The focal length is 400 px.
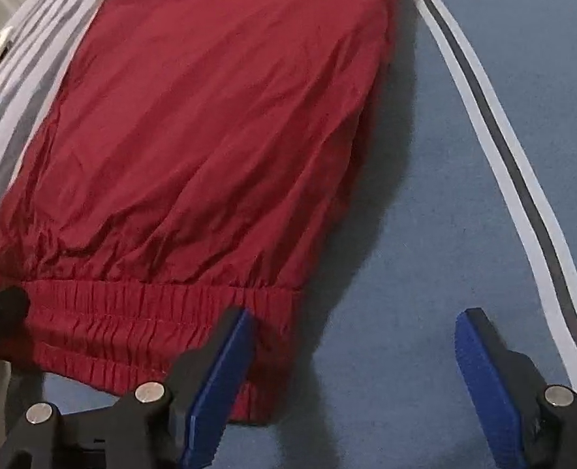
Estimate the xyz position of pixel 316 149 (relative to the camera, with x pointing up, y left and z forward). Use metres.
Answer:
(0.030, -0.010, 0.142)

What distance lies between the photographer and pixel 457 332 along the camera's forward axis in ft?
0.341

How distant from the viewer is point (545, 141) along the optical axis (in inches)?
4.87

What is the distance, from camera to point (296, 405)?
12.1cm

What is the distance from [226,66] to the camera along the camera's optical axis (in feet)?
0.639

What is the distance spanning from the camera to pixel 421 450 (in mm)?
99

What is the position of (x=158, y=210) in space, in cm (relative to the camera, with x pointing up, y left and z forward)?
(1.0, 5.5, 16.5)

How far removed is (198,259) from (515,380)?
11.3cm

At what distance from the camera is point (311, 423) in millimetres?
117

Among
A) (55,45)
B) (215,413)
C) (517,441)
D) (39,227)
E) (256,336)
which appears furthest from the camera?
(55,45)

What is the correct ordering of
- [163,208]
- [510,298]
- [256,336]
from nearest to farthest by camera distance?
[510,298] → [256,336] → [163,208]

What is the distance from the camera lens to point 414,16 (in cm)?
18.3

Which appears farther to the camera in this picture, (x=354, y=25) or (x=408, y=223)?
(x=354, y=25)

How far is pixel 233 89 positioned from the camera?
18.0cm

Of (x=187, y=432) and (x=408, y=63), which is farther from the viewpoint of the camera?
(x=408, y=63)

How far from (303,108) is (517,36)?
0.111 m

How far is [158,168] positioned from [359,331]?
0.115 meters

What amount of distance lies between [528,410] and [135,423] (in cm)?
7.9

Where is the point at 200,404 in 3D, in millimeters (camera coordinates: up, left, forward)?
(-36, 20, 79)

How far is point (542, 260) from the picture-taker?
107mm

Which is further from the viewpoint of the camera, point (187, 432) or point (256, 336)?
point (256, 336)

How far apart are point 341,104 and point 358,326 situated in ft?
0.269

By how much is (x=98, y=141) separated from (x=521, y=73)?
22.5 cm
